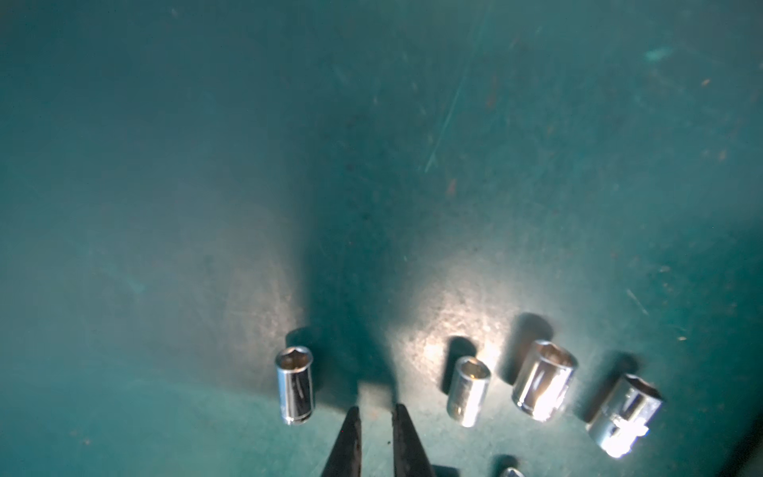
Input: Measure the straight-line distance from the outer socket @ [629, 408] to the shiny socket @ [549, 365]. Roughly is fine.
Output: roughly 38 millimeters
Input: The length of the outer socket @ [629, 408] is what? Roughly is fine.
Output: roughly 27 millimeters
Input: How much distance separates the camera from the shiny socket @ [549, 365]? Roughly is fine.
Output: roughly 80 millimeters
